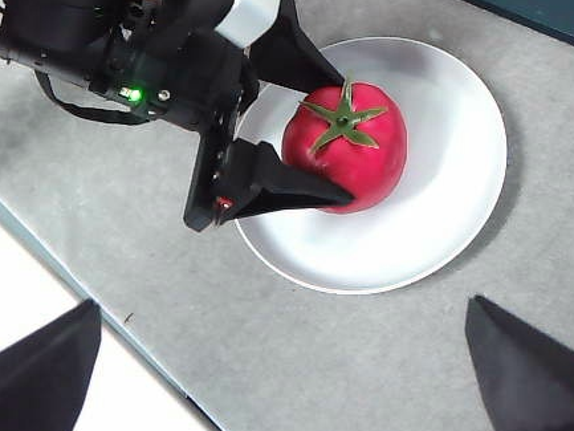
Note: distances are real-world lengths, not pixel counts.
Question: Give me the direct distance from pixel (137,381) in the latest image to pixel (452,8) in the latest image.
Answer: Roughly 13.4in

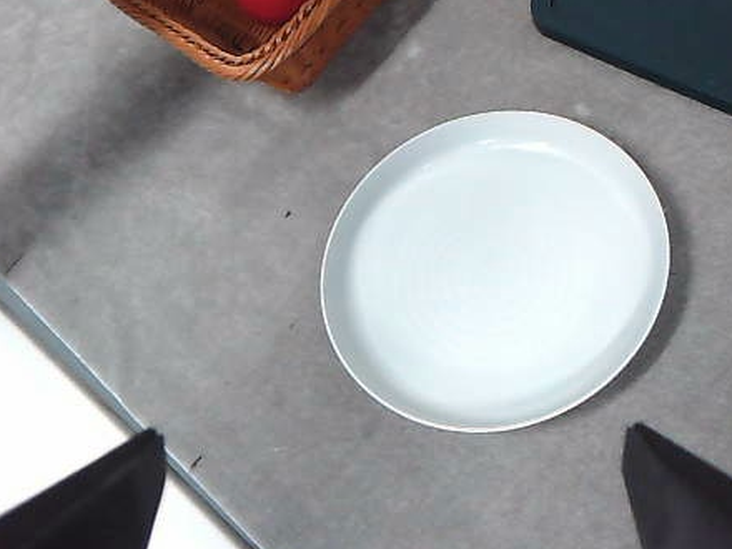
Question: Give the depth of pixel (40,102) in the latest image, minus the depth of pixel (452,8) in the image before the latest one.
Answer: 7.4in

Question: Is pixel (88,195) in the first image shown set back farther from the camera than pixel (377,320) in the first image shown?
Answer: Yes

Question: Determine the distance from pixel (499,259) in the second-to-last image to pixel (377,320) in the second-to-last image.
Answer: Roughly 3.2in

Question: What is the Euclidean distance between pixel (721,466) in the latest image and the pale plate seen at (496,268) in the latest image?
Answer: Roughly 5.7in

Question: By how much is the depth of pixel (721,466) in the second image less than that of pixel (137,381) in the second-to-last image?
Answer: 3.1in

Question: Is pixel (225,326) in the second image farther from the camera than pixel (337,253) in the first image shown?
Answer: Yes

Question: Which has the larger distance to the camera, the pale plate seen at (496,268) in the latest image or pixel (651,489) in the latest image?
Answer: The pale plate seen at (496,268) in the latest image

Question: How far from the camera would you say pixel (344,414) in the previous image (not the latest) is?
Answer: Roughly 14.0in

